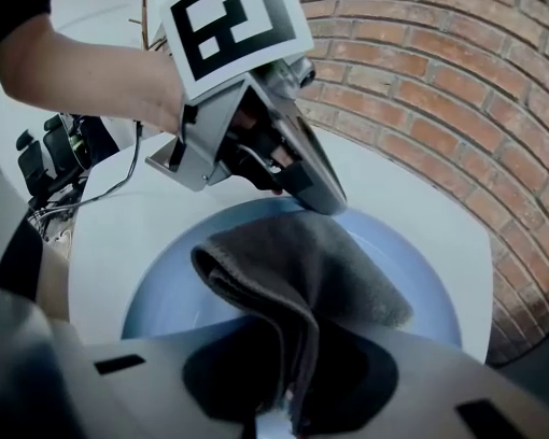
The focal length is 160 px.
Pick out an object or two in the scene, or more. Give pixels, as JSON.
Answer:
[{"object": "dark grey cloth", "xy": [314, 264]}]

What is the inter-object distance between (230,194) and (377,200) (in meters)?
0.235

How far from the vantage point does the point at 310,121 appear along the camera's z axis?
1.555ft

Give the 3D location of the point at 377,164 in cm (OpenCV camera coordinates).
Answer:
(23.3, -13.2, 32.5)

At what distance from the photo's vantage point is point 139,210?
23.1 centimetres

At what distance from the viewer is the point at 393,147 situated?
319 millimetres

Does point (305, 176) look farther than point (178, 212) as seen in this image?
No

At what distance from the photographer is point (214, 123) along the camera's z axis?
7.8cm

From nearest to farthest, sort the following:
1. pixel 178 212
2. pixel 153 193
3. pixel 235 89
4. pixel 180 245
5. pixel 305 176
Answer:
pixel 235 89 → pixel 305 176 → pixel 180 245 → pixel 178 212 → pixel 153 193

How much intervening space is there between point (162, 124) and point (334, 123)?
45.1 centimetres

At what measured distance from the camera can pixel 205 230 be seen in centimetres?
14.7

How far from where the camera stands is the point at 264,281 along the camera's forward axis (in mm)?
91

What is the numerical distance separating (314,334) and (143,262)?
208 millimetres

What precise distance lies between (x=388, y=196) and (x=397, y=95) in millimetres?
242

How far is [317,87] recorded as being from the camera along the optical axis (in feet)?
1.290

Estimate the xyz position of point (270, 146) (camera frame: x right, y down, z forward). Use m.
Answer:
(-0.003, -0.047, 0.102)

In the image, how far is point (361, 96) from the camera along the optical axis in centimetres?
31.9

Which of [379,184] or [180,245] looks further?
[379,184]
